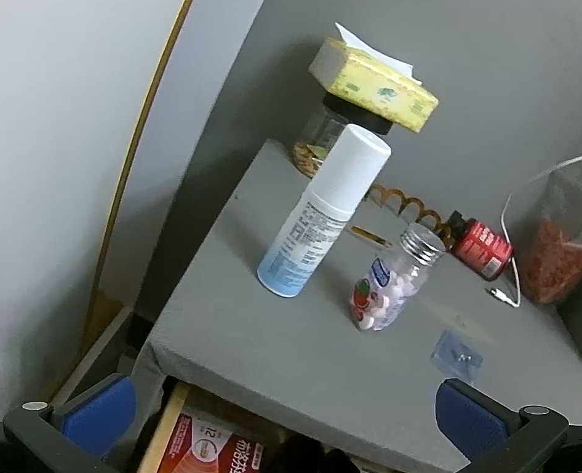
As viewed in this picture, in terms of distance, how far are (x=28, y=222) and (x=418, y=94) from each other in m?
0.388

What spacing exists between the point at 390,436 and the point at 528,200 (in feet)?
1.417

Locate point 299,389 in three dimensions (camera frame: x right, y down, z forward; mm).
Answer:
(5, 83, 240)

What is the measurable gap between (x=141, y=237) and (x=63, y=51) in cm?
37.5

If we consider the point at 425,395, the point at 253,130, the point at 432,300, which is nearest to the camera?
the point at 425,395

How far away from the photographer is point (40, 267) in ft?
1.178

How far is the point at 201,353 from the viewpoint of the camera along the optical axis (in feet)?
0.756

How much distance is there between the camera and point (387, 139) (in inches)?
21.66

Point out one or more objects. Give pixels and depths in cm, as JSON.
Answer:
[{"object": "yellow tissue box", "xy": [376, 88], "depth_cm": 44.5}, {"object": "dark red bottle", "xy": [481, 248], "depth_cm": 49.7}, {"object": "red box", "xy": [204, 463], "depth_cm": 28.6}, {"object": "pill jar", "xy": [395, 285], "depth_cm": 30.4}, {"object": "grey tabletop", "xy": [241, 328], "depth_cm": 26.1}, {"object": "white spray bottle", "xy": [321, 217], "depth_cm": 27.8}]

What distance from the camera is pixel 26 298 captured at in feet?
1.157

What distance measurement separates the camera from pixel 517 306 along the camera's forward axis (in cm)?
48.5

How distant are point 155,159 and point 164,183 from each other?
0.199 ft

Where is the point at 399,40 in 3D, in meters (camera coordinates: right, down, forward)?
(0.127, -0.234, 0.498)

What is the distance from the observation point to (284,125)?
22.24 inches

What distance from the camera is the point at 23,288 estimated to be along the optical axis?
341 millimetres

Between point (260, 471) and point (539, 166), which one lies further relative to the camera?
point (539, 166)

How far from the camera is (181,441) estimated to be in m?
0.291

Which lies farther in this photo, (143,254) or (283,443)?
(143,254)
